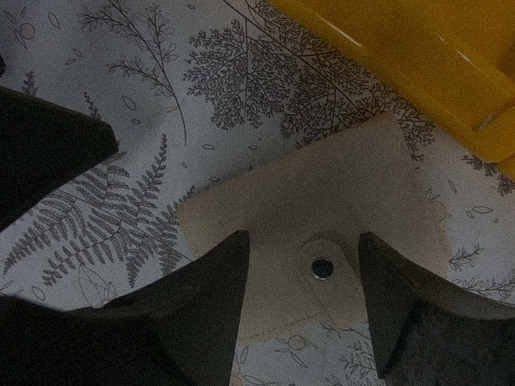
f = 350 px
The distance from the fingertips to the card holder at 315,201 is 1.7 cm.
